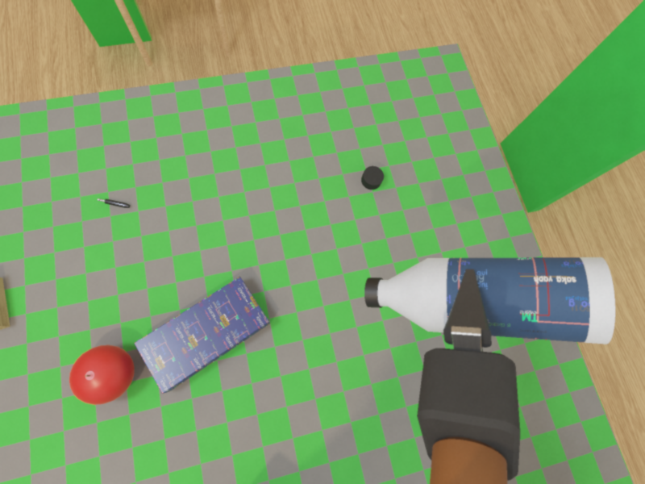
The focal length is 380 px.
Who is nearer to the camera, the box at [201, 335] or the cylinder at [372, 177]?
(a) the cylinder
(b) the box
=> (b)
Compared with the surface at [637, 398], is the bottle at [509, 295] closer to the camera?
(a) Yes
(b) No
=> (a)
The surface at [556, 43] — depth?
(a) 330.2 centimeters
(b) 131.5 centimeters
(c) 523.1 centimeters
(d) 208.4 centimeters
=> (d)
Depth to the surface at [339, 308], please.
(a) 220.2 centimeters
(b) 145.0 centimeters
(c) 95.5 centimeters
(d) 62.9 centimeters
=> (d)
The surface at [342, 22] or the surface at [198, 306]: which one is nearer the camera?
(a) the surface at [198, 306]
(b) the surface at [342, 22]
=> (a)
